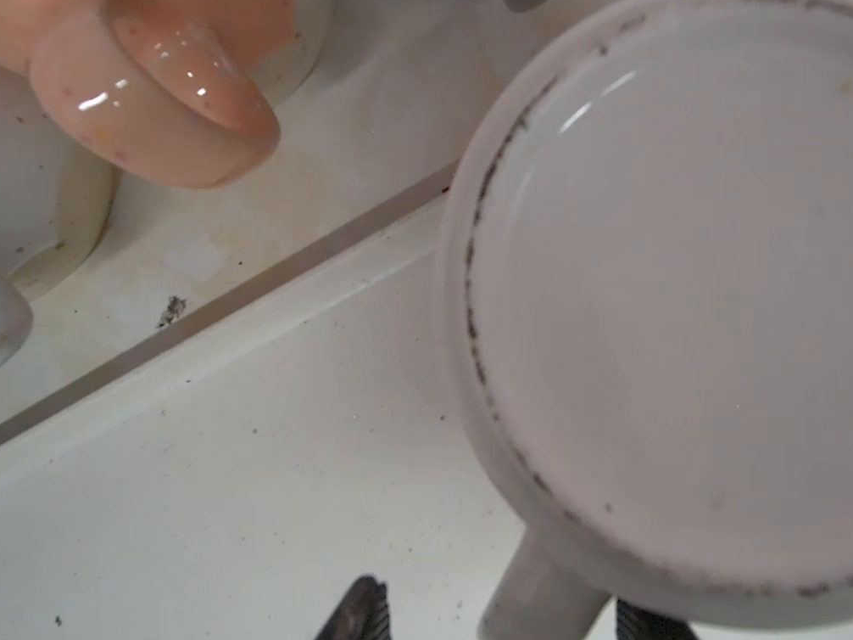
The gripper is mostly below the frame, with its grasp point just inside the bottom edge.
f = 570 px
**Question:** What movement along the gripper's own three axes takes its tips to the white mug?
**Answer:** 1.3 inches right, then 2.1 inches up, then 0.0 inches forward

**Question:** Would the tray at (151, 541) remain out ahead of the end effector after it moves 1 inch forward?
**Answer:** yep

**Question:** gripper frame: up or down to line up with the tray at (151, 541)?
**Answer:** down

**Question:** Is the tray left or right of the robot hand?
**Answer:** left

